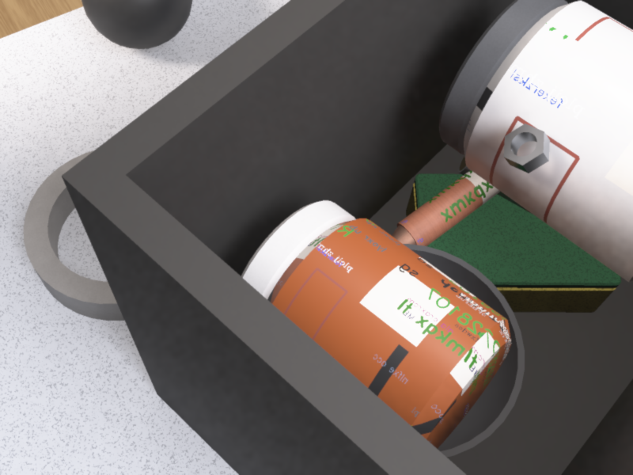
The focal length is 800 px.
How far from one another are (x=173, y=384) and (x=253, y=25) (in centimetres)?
29.2

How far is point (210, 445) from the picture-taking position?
1.368 ft

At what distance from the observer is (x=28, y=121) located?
1.682 ft

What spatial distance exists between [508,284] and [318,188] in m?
0.121

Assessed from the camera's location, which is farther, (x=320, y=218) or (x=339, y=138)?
(x=339, y=138)

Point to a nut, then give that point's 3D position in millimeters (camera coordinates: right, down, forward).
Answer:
(521,138), at (84, -40, 326)

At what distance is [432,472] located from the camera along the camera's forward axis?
202 mm

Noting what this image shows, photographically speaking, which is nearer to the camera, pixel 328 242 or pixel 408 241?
pixel 328 242

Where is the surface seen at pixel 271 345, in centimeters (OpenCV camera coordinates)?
(-1.2, 2.9, 21.6)

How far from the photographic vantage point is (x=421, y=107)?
423 millimetres

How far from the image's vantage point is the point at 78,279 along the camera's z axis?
1.430 ft

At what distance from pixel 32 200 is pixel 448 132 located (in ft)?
0.798

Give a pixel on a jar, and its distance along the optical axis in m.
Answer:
(562, 98), 0.321 m

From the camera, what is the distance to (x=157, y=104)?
0.253 m

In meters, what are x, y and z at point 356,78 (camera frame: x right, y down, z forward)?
(0.017, -0.066, 0.330)

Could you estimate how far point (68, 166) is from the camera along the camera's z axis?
47.0 centimetres

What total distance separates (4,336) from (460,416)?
0.858 feet

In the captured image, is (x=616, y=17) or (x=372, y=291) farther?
(x=616, y=17)

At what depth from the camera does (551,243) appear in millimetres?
438
